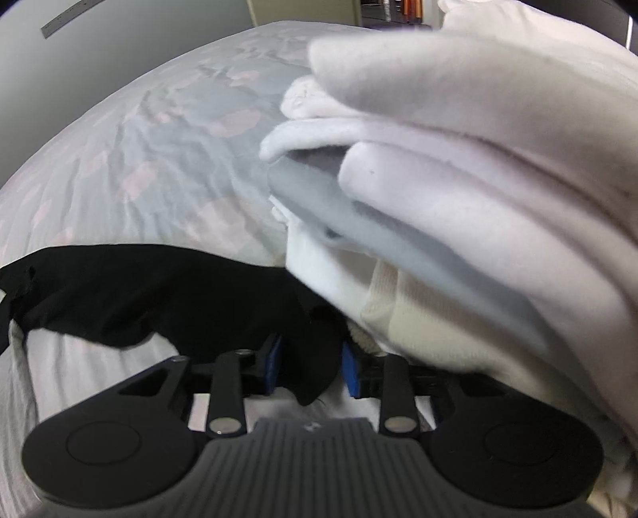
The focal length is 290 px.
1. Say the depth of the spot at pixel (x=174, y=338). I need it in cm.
19.2
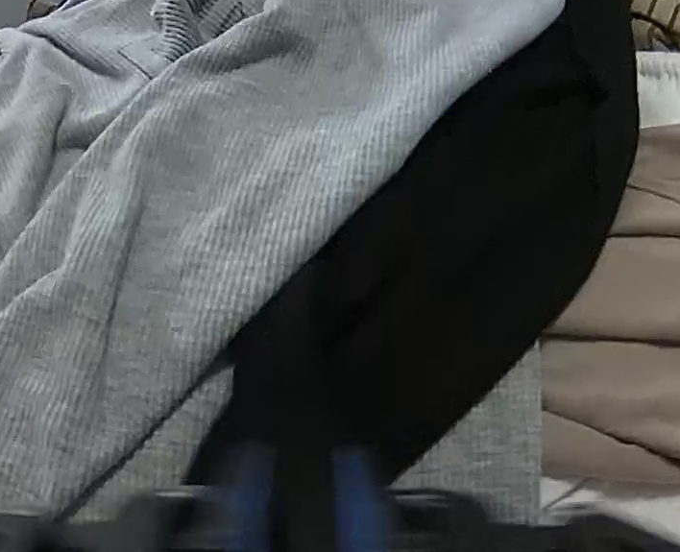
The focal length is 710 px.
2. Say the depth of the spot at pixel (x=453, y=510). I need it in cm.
9.4
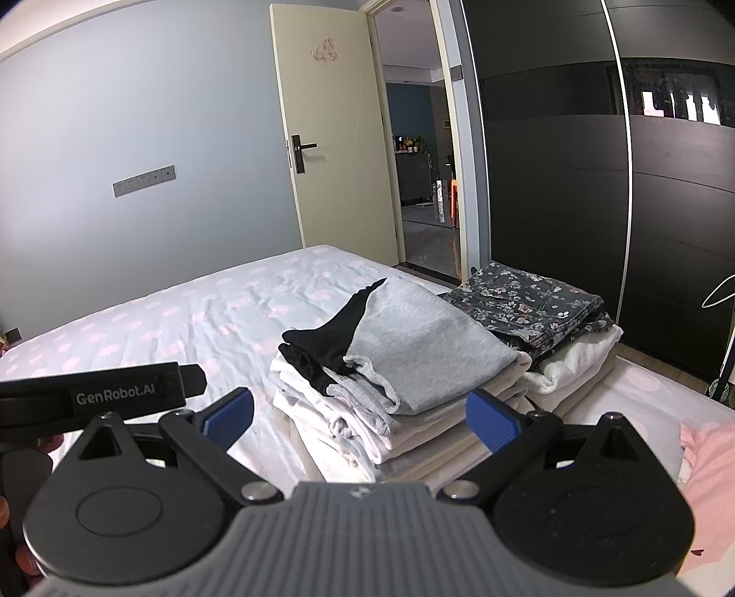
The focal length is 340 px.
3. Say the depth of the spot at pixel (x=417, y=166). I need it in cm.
397.5
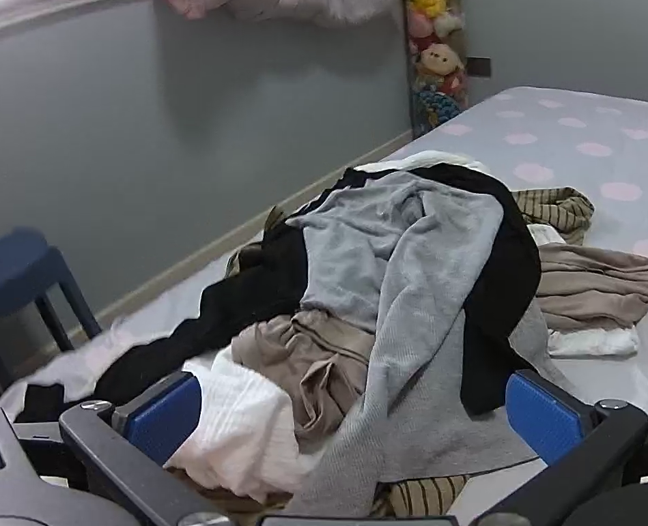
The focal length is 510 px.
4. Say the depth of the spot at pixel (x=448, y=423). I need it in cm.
35.8
